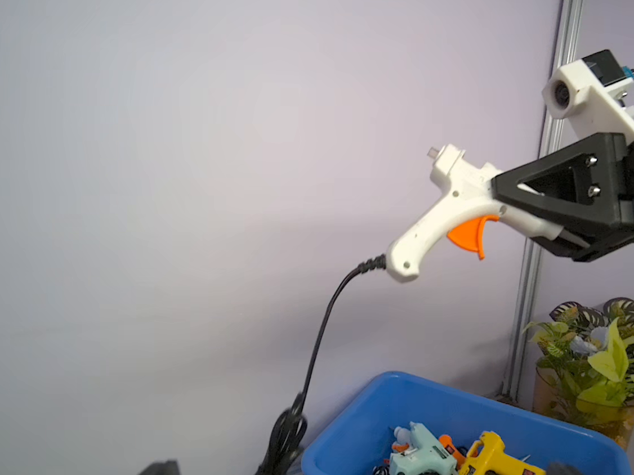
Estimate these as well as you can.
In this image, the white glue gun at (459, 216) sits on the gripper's right.
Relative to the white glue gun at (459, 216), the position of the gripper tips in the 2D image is lower.
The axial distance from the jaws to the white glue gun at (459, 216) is 0.197 m.
